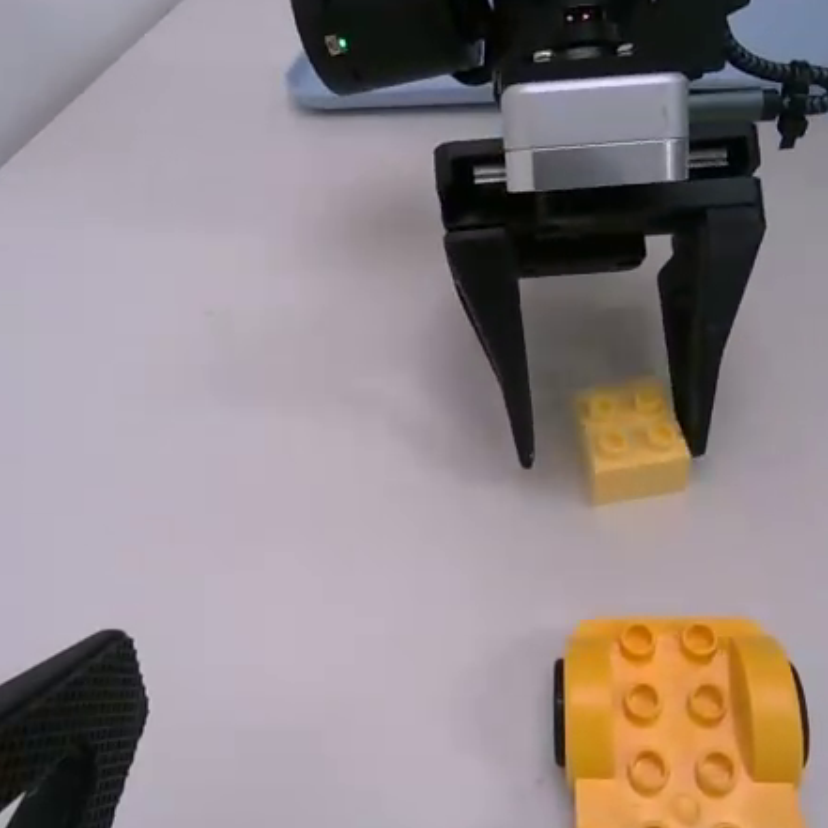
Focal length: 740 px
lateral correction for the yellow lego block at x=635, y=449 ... Right
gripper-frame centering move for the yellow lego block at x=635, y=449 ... Right: 5 centimeters, then down: 5 centimeters
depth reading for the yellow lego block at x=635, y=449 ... 24 centimeters
